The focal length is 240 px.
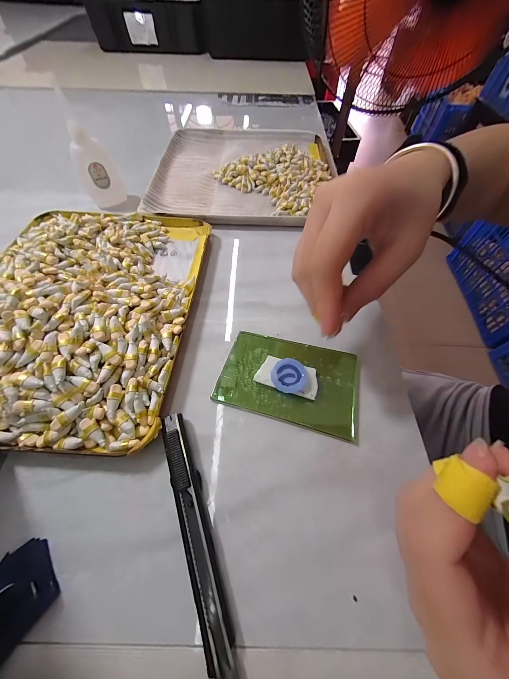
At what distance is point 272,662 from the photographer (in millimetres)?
118

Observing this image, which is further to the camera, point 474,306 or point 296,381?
point 474,306

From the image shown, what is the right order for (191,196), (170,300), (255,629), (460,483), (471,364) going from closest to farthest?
(460,483)
(255,629)
(170,300)
(191,196)
(471,364)

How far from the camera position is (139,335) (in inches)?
7.40

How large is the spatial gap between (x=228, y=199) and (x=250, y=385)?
25.4 centimetres

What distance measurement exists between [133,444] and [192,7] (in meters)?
0.918

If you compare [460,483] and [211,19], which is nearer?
[460,483]

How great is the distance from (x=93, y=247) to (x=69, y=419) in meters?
0.170

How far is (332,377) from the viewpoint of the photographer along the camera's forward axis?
0.624ft

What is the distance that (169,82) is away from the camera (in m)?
0.665

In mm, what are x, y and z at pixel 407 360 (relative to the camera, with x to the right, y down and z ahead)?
(696, 93, 1094)

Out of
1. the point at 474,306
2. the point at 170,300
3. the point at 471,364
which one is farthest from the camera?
the point at 474,306

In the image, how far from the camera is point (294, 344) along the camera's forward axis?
0.205 meters

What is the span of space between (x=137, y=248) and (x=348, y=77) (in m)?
0.614

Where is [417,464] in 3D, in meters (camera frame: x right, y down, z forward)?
(0.110, 0.084, 0.162)

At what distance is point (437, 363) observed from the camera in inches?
41.42

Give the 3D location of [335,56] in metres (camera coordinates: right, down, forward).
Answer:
(0.158, -0.551, 0.469)

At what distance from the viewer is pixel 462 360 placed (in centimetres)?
101.8

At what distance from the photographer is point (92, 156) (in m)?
0.267

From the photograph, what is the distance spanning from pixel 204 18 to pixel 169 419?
2.945ft

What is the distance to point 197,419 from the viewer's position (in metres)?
0.178

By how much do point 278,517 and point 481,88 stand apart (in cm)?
207.7
